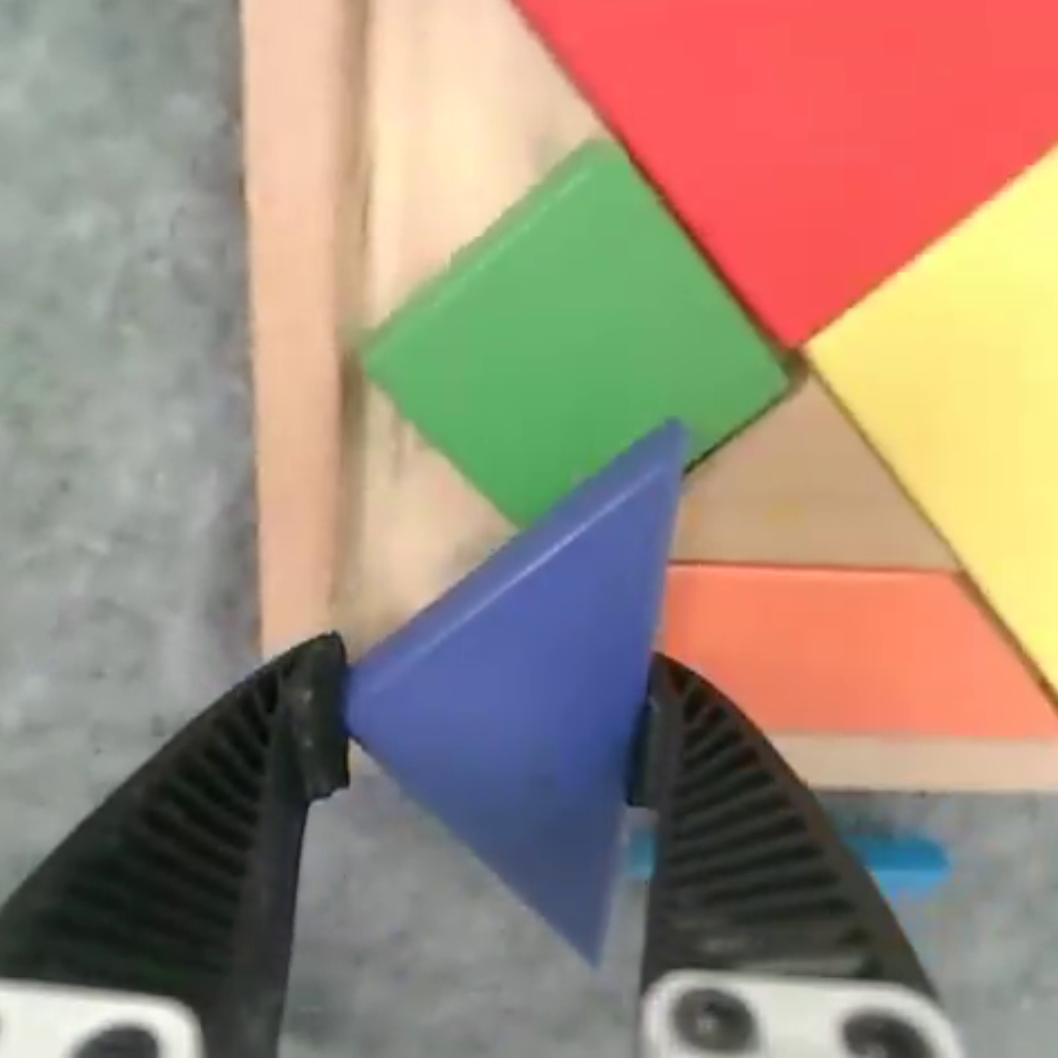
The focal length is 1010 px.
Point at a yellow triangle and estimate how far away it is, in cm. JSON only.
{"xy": [1023, 411], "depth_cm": 12.4}
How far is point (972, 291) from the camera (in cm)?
11.7
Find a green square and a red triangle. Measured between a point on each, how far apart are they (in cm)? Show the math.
Green square: at (572, 335), depth ~ 11.7 cm
Red triangle: at (851, 119), depth ~ 10.7 cm
Difference in the image plane ~ 3.5 cm
Depth difference = 11.7 - 10.7 = 1.0 cm
Distance = sqrt(difference in the image plane**2 + depth difference**2) = sqrt(3.5**2 + 1.0**2) = 3.6 cm
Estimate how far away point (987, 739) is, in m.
0.149
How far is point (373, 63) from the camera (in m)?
0.110
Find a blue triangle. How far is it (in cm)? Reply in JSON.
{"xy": [532, 677], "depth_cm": 11.5}
